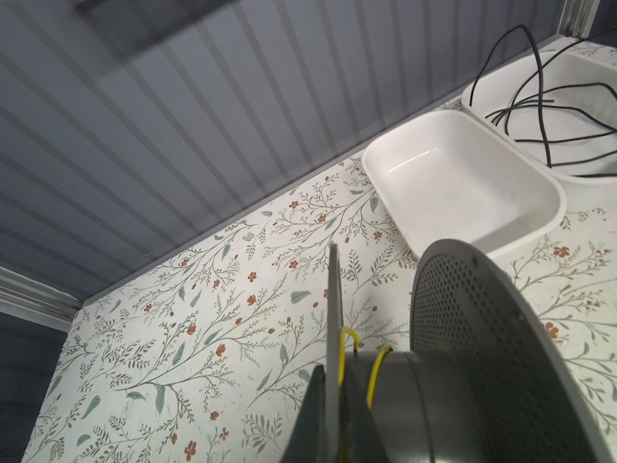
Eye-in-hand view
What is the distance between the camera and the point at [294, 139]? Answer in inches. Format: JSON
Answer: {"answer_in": 20.2}
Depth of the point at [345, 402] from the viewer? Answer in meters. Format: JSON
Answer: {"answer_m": 0.075}
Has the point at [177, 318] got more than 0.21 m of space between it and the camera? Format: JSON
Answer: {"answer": true}
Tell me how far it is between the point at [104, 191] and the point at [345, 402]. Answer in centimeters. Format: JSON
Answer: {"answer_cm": 56.5}
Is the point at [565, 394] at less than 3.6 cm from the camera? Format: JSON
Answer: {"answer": false}
